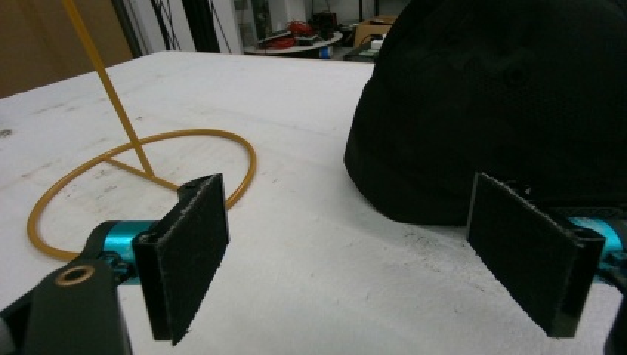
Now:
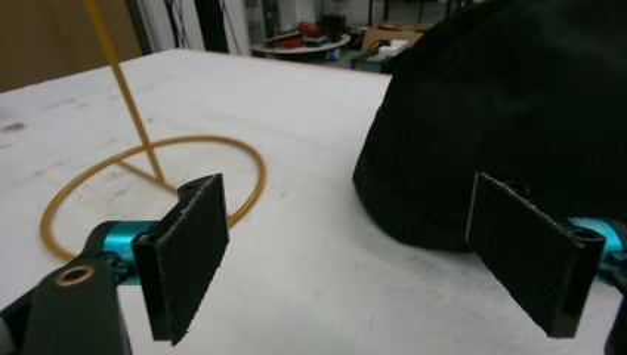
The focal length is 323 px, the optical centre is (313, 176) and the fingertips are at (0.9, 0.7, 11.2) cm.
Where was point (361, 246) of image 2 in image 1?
[355, 225]
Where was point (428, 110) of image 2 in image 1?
[414, 76]
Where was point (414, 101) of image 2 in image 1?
[400, 68]
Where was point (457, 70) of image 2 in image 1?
[443, 32]
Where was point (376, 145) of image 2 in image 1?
[364, 121]
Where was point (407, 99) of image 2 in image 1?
[393, 69]
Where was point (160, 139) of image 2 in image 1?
[149, 136]
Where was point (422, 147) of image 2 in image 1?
[410, 115]
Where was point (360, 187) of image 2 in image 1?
[351, 167]
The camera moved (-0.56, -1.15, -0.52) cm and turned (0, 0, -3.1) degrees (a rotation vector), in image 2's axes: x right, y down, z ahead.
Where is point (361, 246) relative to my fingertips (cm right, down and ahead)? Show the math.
Same point in image 1: (355, 225)
Lens distortion: small
With the camera's turn undone = (355, 225) rotated by (0, 0, 3.1) degrees = (352, 227)
Parallax in y = 227 - 246 = -19 px
Pixels from centre = 227 - 176 = 51 px
Depth = (focal length × move down - pixels from centre × move ahead) / parallax = (323 × (-1.15) - 51 × (-0.52)) / (-19) = (-371.45 - (-26.52)) / (-19) = -344.93 / (-19) = 18.2 cm
Right of the camera = (x - centre x) × depth / focal length = (361 - 313) × 18.2 / 323 = 2.7 cm
Down from the camera = (y - centre y) × depth / focal length = (246 - 176) × 18.2 / 323 = 3.9 cm
Offset = (right, down, depth) - fingertips = (2.7, 3.9, 18.2) - (0.9, 0.7, 11.2) = (1.8, 3.2, 7.0) cm
Between the fingers? no
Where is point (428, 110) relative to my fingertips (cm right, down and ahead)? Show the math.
Same point in image 1: (414, 76)
Lens distortion: small
With the camera's turn undone = (414, 76) rotated by (0, 0, 3.1) degrees = (419, 82)
Parallax in y = 82 - 110 = -28 px
Pixels from centre = 82 - 176 = -94 px
Depth = (focal length × move down - pixels from centre × move ahead) / parallax = (323 × (-1.15) - (-94) × (-0.52)) / (-28) = (-371.45 - 48.88) / (-28) = -420.33 / (-28) = 15.0 cm
Right of the camera = (x - centre x) × depth / focal length = (428 - 313) × 15.0 / 323 = 5.3 cm
Down from the camera = (y - centre y) × depth / focal length = (110 - 176) × 15.0 / 323 = -3.1 cm
Offset = (right, down, depth) - fingertips = (5.3, -3.1, 15.0) - (0.9, 0.7, 11.2) = (4.4, -3.8, 3.8) cm
Between the fingers? no
